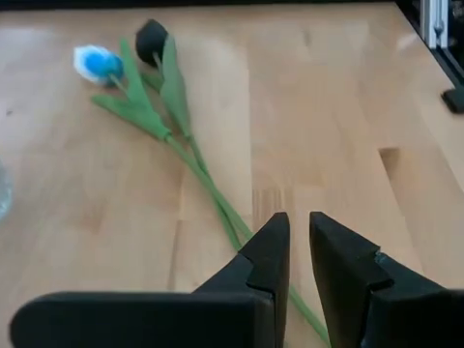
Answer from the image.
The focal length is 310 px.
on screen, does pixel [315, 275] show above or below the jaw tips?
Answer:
below
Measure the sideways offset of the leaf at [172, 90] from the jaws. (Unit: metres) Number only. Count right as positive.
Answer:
-0.087
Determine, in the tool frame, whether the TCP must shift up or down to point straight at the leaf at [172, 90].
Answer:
up
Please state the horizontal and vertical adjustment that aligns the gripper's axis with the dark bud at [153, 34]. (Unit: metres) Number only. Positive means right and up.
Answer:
[-0.114, 0.081]
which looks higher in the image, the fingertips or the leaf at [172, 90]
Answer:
the leaf at [172, 90]
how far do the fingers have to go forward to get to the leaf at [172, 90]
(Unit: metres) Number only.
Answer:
0.161
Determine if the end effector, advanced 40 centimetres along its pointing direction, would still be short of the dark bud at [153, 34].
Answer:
no
